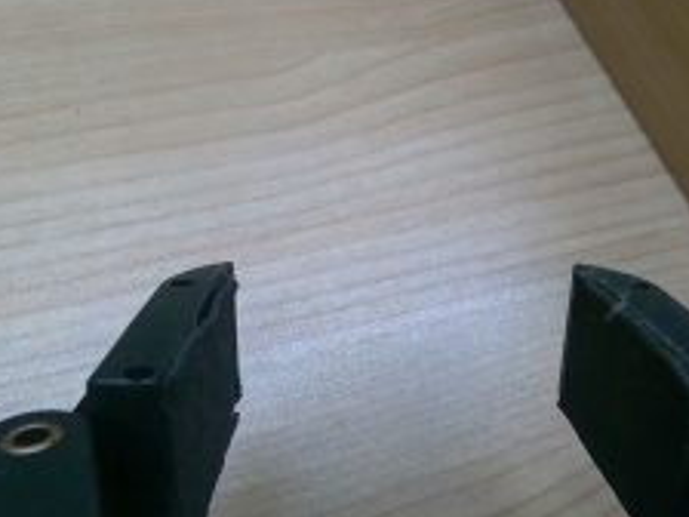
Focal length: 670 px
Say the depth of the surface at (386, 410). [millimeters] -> Its depth is about 124 millimeters.
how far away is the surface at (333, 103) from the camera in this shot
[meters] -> Maybe 0.165 meters.
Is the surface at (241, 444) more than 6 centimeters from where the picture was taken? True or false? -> True.
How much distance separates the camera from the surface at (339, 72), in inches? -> 6.7 inches or so.
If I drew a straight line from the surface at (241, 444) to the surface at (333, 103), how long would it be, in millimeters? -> Approximately 87 millimeters.
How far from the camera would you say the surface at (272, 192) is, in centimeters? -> Around 15.0 centimeters.
